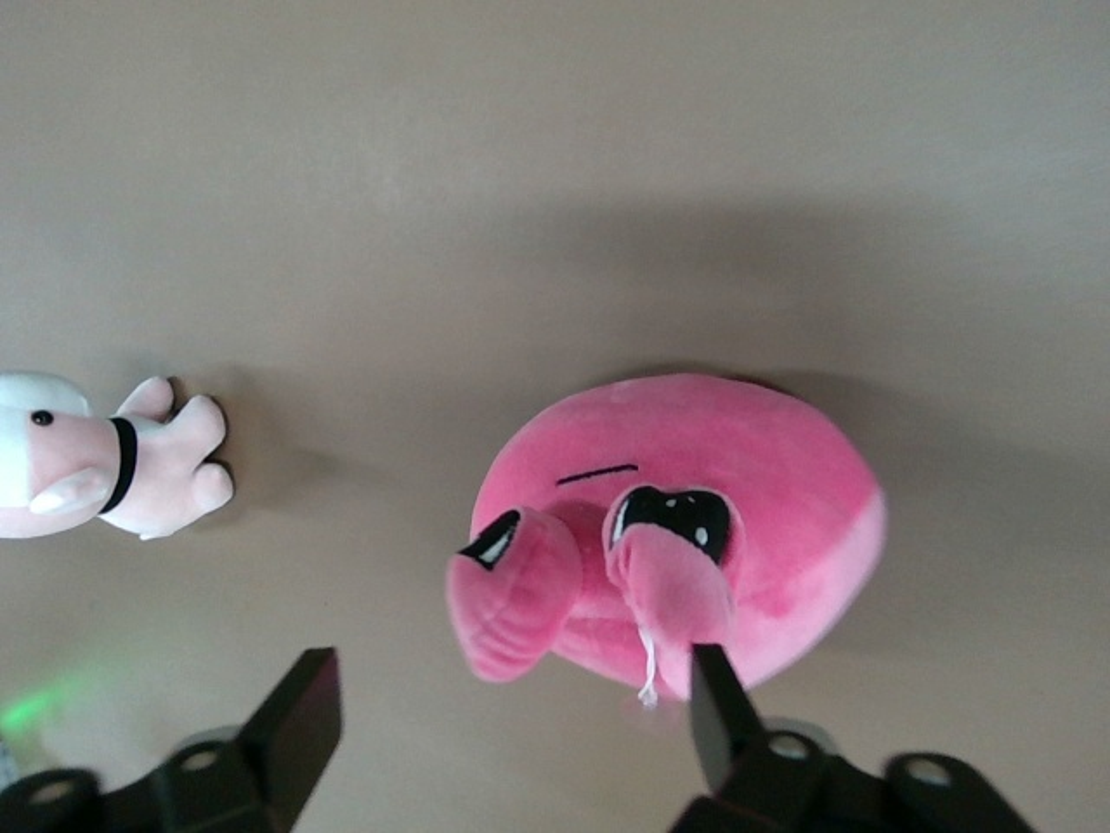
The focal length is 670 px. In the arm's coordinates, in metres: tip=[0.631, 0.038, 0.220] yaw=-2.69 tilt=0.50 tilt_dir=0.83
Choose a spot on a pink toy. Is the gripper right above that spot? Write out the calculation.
Pink toy: pixel (665, 512)
Spot straight below the gripper: (613, 551)
Error right in the image ≈ 0.013 m
Error up in the image ≈ 0.010 m
Image right, in the arm's axes = (cos(yaw), sin(yaw)) = (cos(-2.69), sin(-2.69)) = (-0.900, -0.436)
Image up, in the arm's axes = (-sin(yaw), cos(yaw)) = (0.436, -0.900)
Move = error right × image right + error up × image up = 0.013 × (-0.900, -0.436) + 0.010 × (0.436, -0.900) = (-0.007, -0.015) m
New position = tip + move = (0.631, 0.038) + (-0.007, -0.015) = (0.624, 0.023) m
Length of the move = √((-0.007)² + (-0.015)²) = 0.017 m
Lined up (within 0.02 m)? 0.017 < 0.02, so yes
